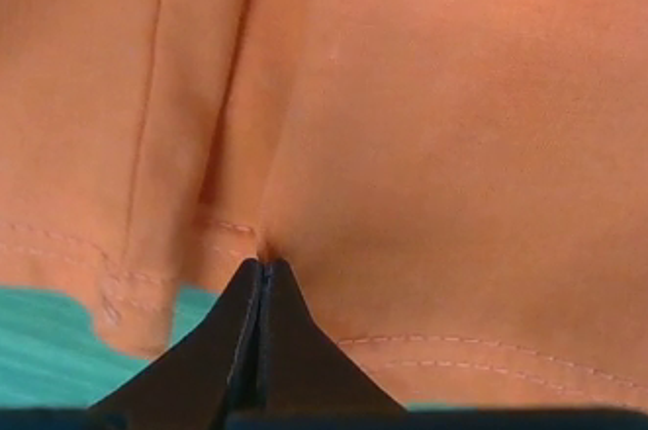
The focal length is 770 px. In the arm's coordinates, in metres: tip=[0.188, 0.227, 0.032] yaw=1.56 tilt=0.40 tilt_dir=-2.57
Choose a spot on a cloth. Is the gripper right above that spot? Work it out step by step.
Cloth: at (496, 14)
Spot straight below the gripper: (272, 257)
Gap right in the picture ≈ 0.038 m
Gap up in the picture ≈ 0.050 m
Picture right, in the arm's axes = (cos(yaw), sin(yaw)) = (cos(1.56), sin(1.56)) = (0.011, 1.000)
Picture up, in the arm's axes = (-sin(yaw), cos(yaw)) = (-1.000, 0.011)
Move = gap right · picture right + gap up · picture up = 0.038 · (0.011, 1.000) + 0.050 · (-1.000, 0.011) = (-0.050, 0.039) m
Target = tip + move = (0.188, 0.227) + (-0.050, 0.039) = (0.138, 0.266) m
Length of the move = √((-0.050)² + 0.039²) = 0.063 m
Lined up (within 0.02 m)? 0.063 ≥ 0.02, so no
